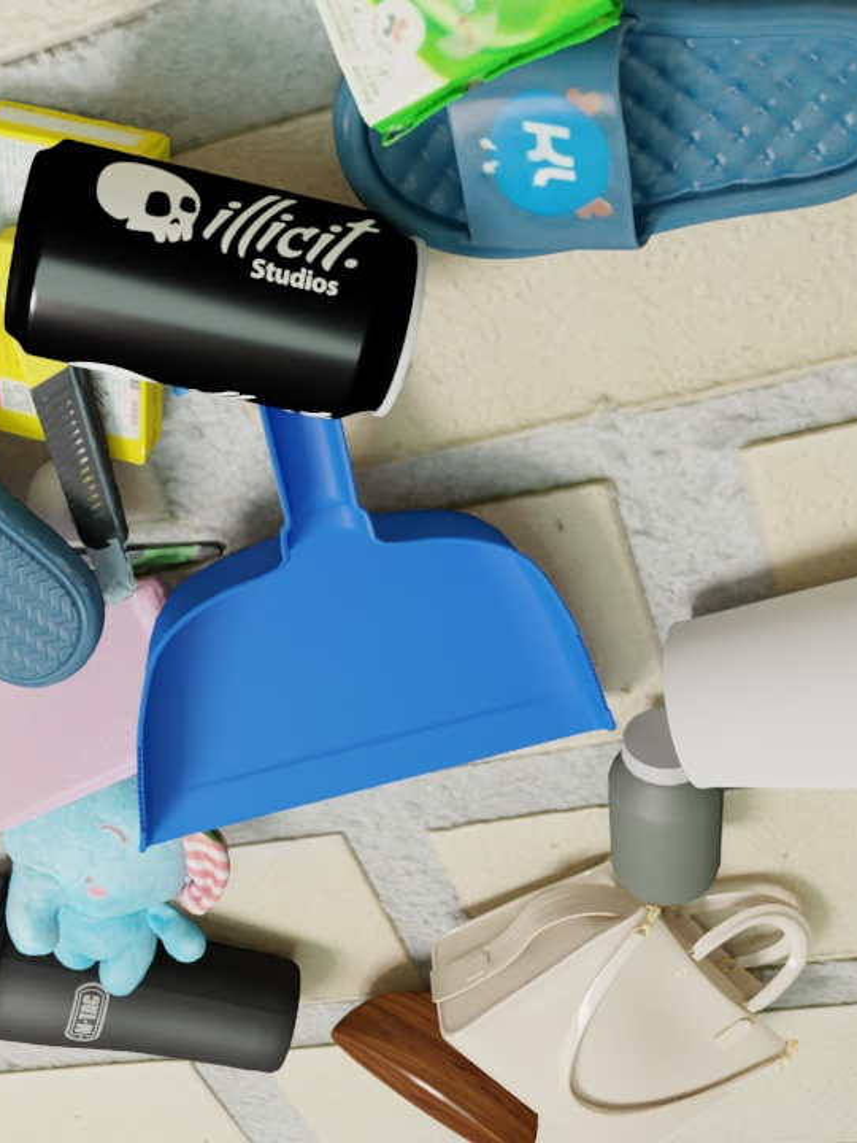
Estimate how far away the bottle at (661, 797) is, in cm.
77.2
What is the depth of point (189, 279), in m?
0.51
